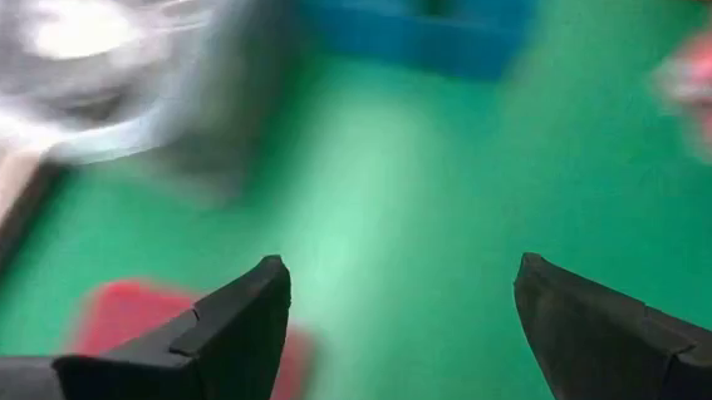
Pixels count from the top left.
Prompt: Of the spot at (x=317, y=84) and the spot at (x=447, y=230), which sits deeper in the scene?
Response: spot at (x=317, y=84)

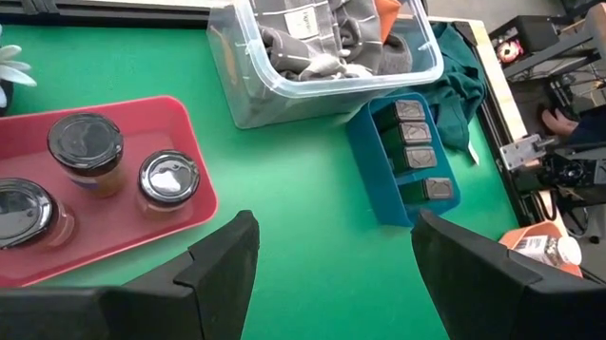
Prompt: Of the spot at (x=73, y=241) and the spot at (x=527, y=113), which sits deeper in the scene?
Response: spot at (x=527, y=113)

